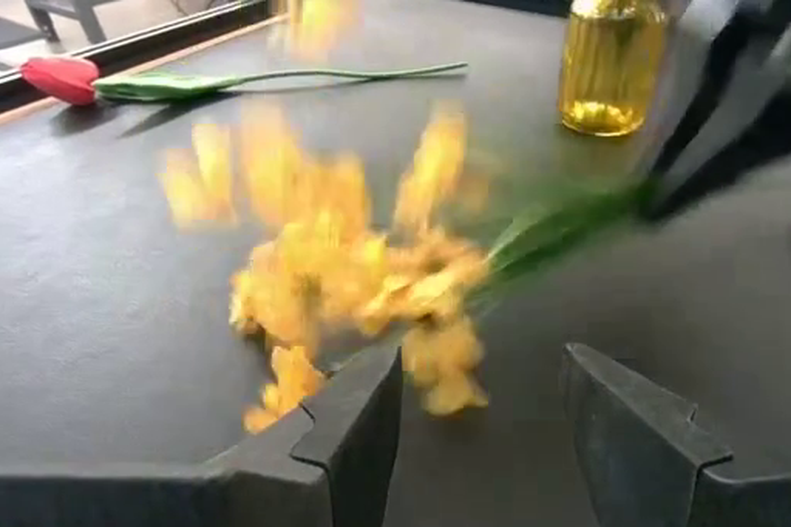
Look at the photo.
Approach-axis distance from fingertips to the red tulip seen at (x=62, y=76), please.
Approx. 30.0 cm.
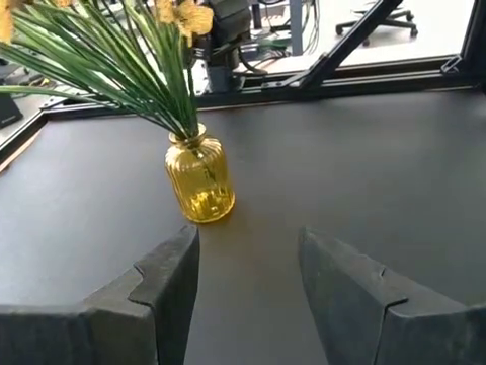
Approach-axis distance from fingertips to the vase seen at (x=194, y=158), please.
Approx. 19.9 cm.
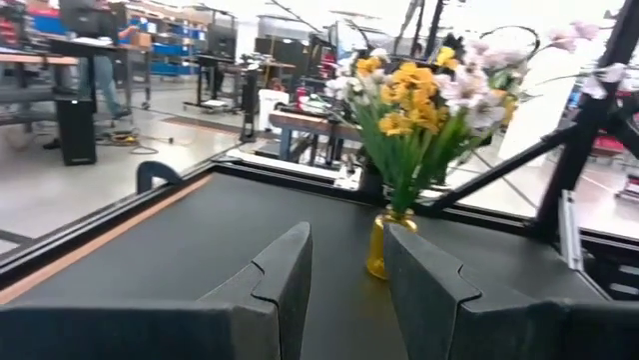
Approach-axis distance from fingertips to the vase seen at (x=386, y=216), please.
Approx. 30.7 cm.
